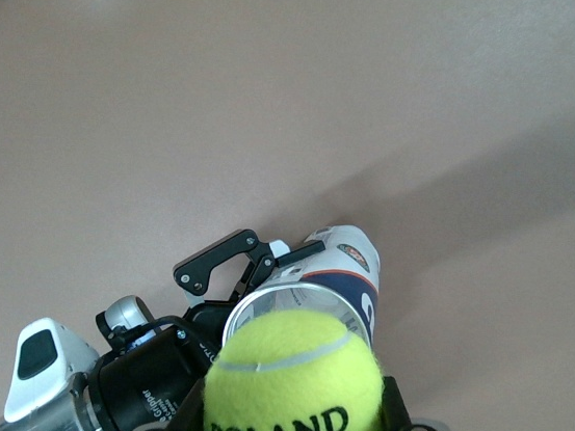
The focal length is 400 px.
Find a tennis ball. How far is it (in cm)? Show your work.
Location: (293, 385)
Endpoints: (205, 402), (380, 402)
Size in the image = 380 - 205 = 175 px
True size ≈ 5.5 cm
Depth = focal length · true size / size in the image = 400 · 5.5 / 175 = 12.6 cm
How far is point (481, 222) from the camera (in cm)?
36.9
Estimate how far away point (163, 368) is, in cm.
23.2
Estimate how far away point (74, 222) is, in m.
0.456
